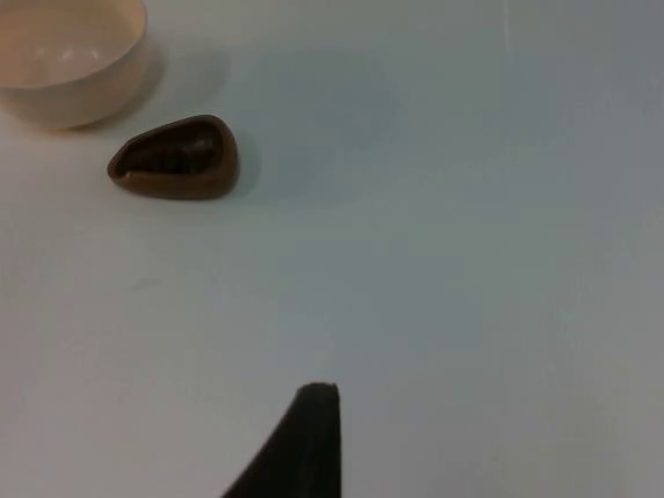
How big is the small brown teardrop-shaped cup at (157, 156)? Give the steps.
Real size ≈ 8.9 cm
Opposite edges: (114, 156), (236, 156)
Size in pixels = 236 - 114 = 122 px
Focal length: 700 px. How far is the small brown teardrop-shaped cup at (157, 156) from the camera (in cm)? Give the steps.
Depth = focal length · real size / size in pixels = 700 · 8.9 / 122 = 51.1 cm
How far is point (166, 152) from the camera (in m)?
0.534
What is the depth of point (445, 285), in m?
0.476
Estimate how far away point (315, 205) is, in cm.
52.6
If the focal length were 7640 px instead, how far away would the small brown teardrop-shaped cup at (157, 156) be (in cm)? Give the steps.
Depth = focal length · real size / size in pixels = 7640 · 8.9 / 122 = 557.3 cm
